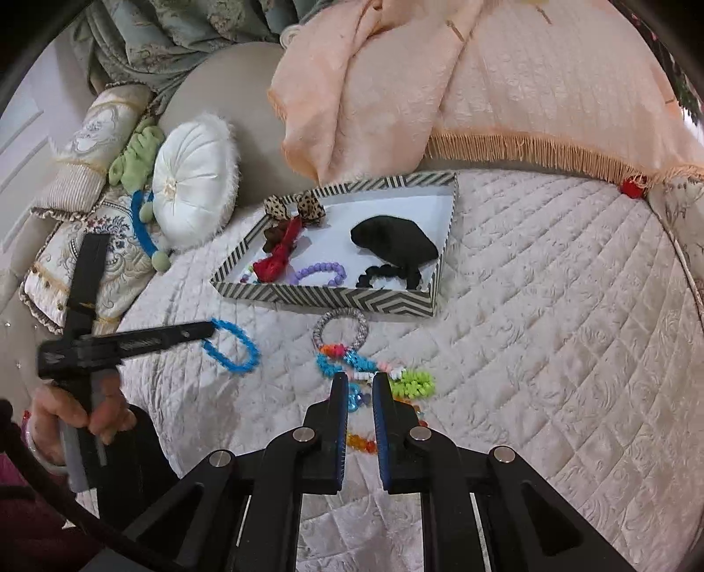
The straight-line distance between the surface at <295, 222> and the surface at <281, 406> is 10.2 inches.
The estimated depth of the surface at <281, 406> from the camera is 9.1 inches.
Relative to the camera, the surface at <295, 222> sits at a depth of 14.7 inches.
For the surface at <394, 105> versus the surface at <548, 205>, the deeper object is the surface at <394, 105>.
The camera sees the surface at <523, 126> at a depth of 11.2 inches.
Comparing the surface at <425, 454> and the surface at <170, 418>, the smaller distance from the camera belongs to the surface at <425, 454>.
